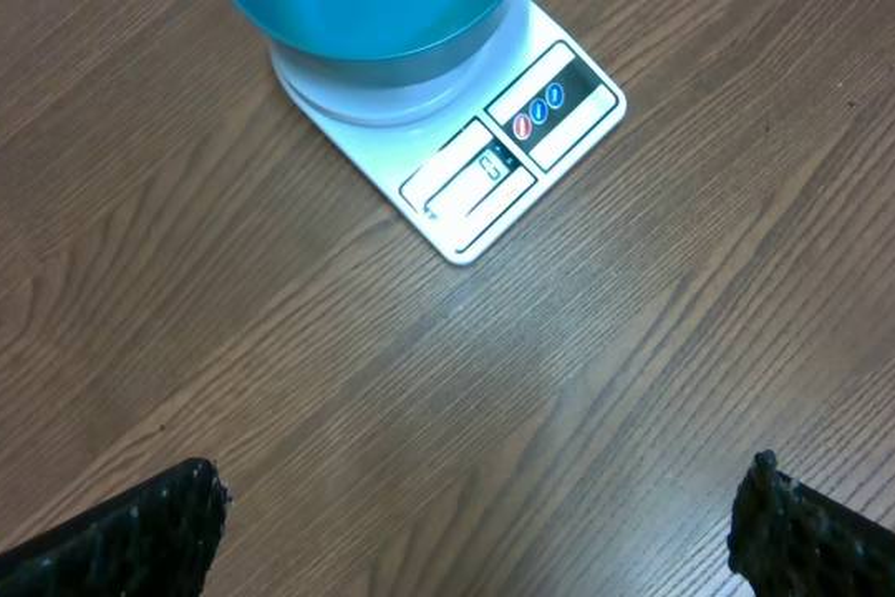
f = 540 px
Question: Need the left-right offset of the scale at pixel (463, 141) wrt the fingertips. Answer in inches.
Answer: 0.5 inches to the left

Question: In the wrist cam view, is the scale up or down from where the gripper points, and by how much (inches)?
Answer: 0.5 inches up

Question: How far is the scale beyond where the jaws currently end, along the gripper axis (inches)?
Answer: Approx. 10.6 inches

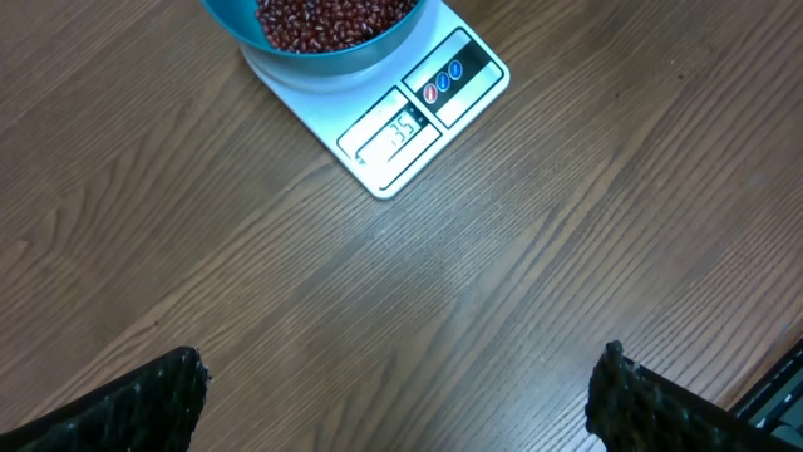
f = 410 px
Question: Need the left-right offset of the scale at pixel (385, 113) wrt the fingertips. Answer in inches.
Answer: 0.5 inches to the left

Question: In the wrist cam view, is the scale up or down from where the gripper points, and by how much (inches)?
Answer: 0.4 inches up

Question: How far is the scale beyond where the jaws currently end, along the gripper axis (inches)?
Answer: Approx. 10.4 inches

